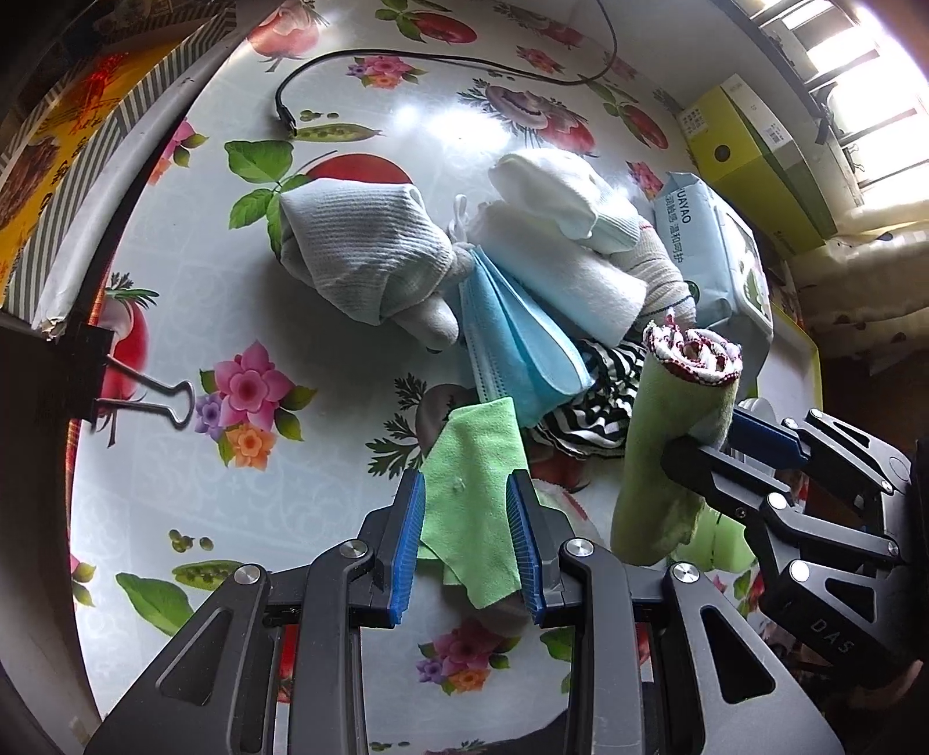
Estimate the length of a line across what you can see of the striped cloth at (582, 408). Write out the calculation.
Physical size ~ 6.1 cm
Opposite edges: (573, 456), (597, 342)
Size in pixels = sqrt((597 - 573)**2 + (456 - 342)**2) = 116 px
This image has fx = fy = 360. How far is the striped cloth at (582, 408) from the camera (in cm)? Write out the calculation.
Depth = focal length * physical size / size in pixels = 360 * 6.1 / 116 = 18.9 cm
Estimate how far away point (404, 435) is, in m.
0.17
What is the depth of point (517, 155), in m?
0.14
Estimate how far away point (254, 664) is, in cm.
4.4
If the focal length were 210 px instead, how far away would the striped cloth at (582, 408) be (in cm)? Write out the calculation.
Depth = focal length * physical size / size in pixels = 210 * 6.1 / 116 = 11.0 cm
